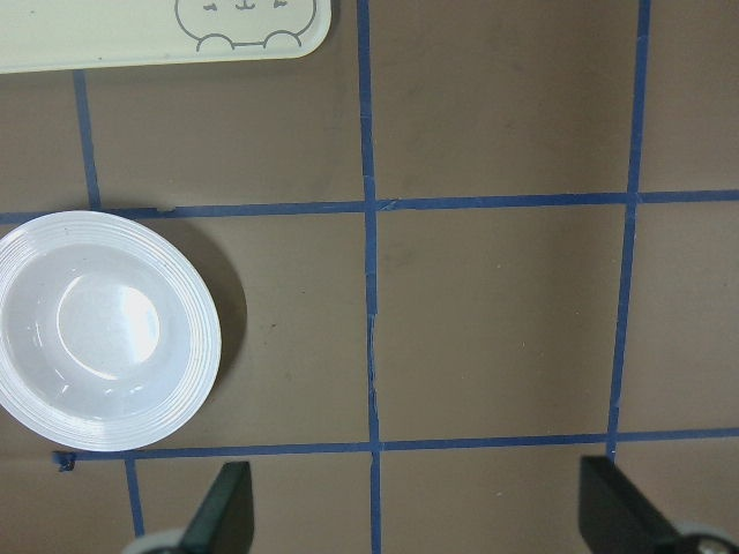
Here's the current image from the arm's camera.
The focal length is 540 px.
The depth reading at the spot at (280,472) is 542 mm.
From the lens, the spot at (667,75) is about 463 mm away.
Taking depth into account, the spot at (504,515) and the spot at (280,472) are 235 mm apart.
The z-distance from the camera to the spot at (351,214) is 486 mm.
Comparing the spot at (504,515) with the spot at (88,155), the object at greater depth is the spot at (504,515).
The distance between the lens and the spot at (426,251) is 495 mm.
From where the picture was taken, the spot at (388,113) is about 467 mm away.
